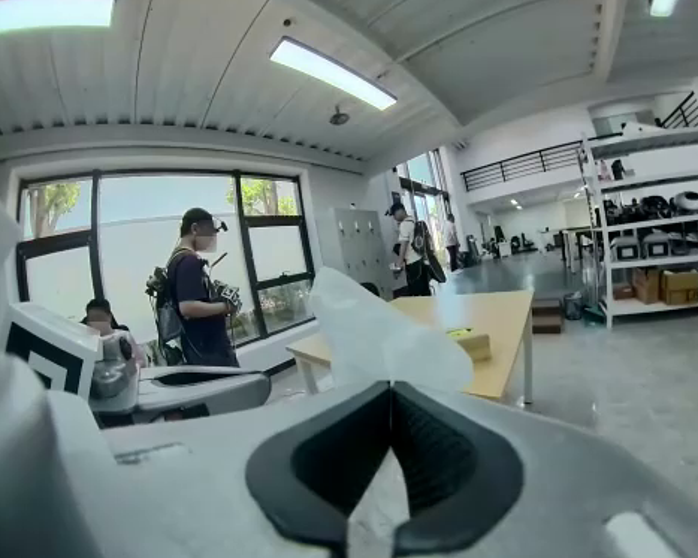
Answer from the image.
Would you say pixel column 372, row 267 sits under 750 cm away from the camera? yes
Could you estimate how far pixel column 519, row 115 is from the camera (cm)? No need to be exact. about 180 cm
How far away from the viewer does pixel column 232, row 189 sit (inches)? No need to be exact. about 102 in
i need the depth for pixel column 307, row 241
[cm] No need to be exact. about 320 cm
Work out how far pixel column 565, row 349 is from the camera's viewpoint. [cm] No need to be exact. about 135 cm
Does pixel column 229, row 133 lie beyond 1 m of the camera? yes
